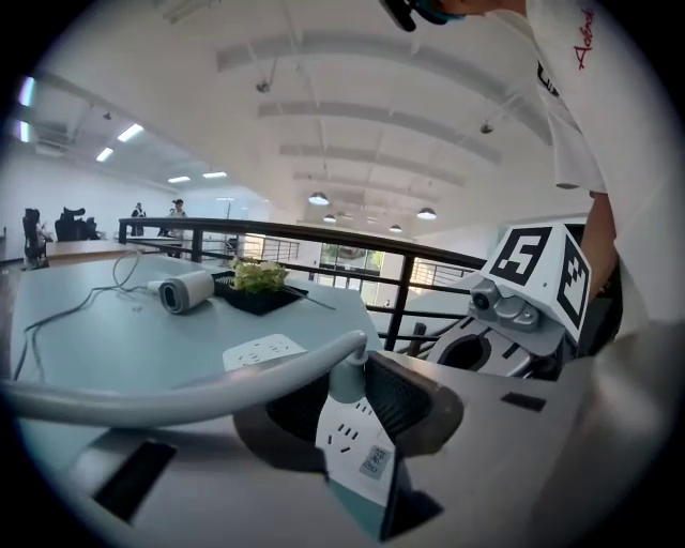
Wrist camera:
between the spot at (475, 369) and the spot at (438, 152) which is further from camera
the spot at (438, 152)

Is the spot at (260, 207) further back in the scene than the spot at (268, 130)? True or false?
true

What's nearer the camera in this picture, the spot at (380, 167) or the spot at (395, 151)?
the spot at (395, 151)

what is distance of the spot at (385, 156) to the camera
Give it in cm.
382 cm

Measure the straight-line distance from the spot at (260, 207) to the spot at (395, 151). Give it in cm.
441 cm

